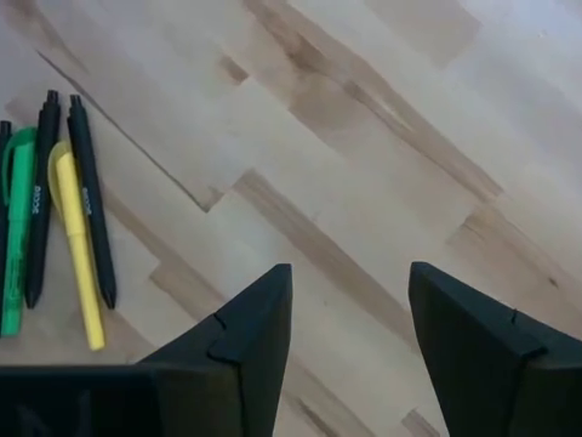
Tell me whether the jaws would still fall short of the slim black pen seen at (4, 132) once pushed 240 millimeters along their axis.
Nope.
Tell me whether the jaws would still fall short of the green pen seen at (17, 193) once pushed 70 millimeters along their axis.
Yep.
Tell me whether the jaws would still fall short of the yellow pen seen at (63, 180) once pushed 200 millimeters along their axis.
Nope.
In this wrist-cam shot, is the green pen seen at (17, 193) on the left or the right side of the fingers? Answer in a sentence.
Relative to the gripper, the green pen seen at (17, 193) is on the left.
